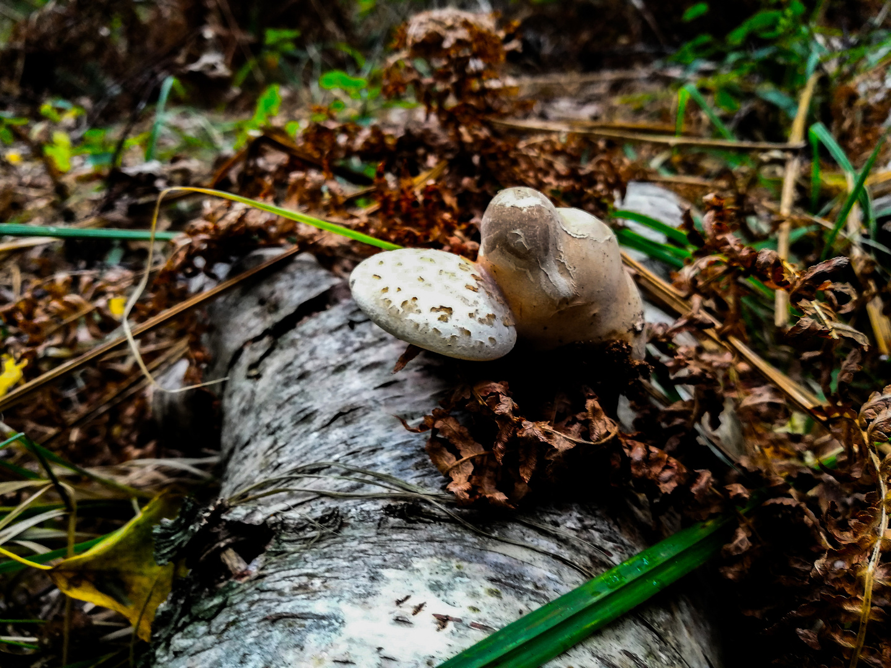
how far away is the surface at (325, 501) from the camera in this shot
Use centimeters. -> 21.8
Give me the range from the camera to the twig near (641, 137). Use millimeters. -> 406
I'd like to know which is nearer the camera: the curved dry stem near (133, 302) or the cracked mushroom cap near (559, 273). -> cracked mushroom cap
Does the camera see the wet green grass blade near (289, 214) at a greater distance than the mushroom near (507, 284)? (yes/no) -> yes
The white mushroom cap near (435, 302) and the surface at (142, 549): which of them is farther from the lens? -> surface at (142, 549)
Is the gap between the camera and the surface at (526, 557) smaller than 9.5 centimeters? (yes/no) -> no
